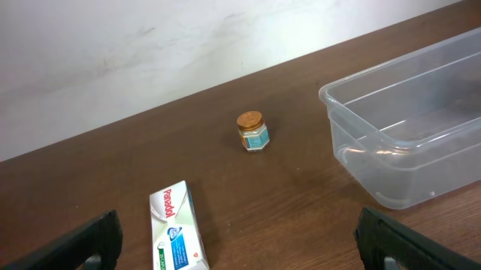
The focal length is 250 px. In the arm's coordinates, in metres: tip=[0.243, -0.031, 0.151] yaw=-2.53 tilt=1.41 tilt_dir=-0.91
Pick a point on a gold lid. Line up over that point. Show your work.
Gold lid: pixel (249, 118)
Where the gripper would land: below the picture
Error right in the picture ≈ -0.016 m
Error up in the picture ≈ 0.259 m
Picture right, in the arm's axes = (cos(yaw), sin(yaw)) = (cos(-2.53), sin(-2.53)) = (-0.819, -0.574)
Picture up, in the arm's axes = (-sin(yaw), cos(yaw)) = (0.574, -0.819)
Move = error right · picture right + error up · picture up = -0.016 · (-0.819, -0.574) + 0.259 · (0.574, -0.819) = (0.162, -0.203) m
Target = tip + move = (0.243, -0.031) + (0.162, -0.203) = (0.405, -0.234) m
Distance to move = √(0.162² + (-0.203)²) = 0.260 m
Already lined up (within 0.02 m)? 0.260 ≥ 0.02, so no
